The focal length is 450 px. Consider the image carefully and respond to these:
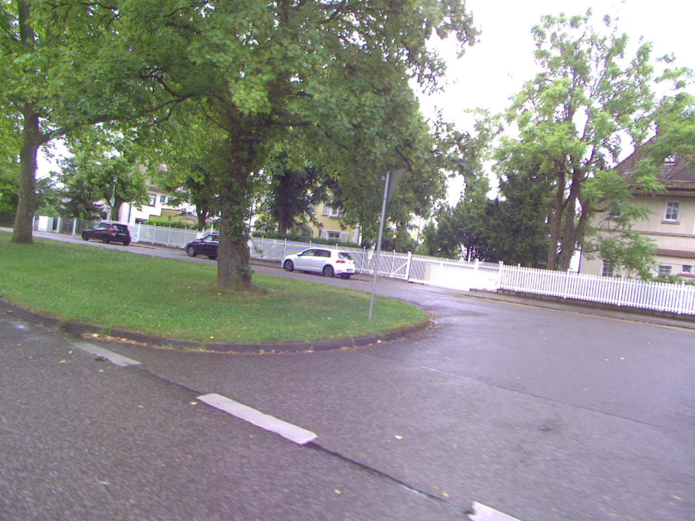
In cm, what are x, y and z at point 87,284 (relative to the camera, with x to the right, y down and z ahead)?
(-599, 55, 1103)

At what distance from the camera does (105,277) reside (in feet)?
40.5

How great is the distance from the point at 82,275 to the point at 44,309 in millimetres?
4758

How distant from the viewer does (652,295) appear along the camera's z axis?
19.7m

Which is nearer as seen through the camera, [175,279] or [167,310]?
[167,310]

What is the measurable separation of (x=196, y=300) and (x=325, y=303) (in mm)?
2979

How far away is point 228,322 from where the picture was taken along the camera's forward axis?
8188 millimetres

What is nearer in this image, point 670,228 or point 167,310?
point 167,310

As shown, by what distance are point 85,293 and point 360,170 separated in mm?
7032

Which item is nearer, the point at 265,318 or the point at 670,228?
the point at 265,318

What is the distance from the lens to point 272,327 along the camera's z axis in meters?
8.09

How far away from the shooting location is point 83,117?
810 cm

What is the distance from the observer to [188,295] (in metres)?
10.4

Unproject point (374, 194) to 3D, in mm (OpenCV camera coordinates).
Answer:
(792, -1792, 12981)

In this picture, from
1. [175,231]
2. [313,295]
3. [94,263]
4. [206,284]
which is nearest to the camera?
[206,284]

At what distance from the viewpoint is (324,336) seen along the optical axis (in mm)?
7750

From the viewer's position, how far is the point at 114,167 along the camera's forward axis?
41853 millimetres

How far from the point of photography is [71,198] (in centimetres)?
4857

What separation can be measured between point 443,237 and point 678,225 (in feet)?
53.9

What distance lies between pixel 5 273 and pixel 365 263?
61.5 ft

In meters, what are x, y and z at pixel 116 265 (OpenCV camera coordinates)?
(-7.60, 0.17, 15.68)

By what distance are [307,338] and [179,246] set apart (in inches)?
1285

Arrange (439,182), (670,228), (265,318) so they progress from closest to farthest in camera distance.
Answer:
(265,318), (439,182), (670,228)
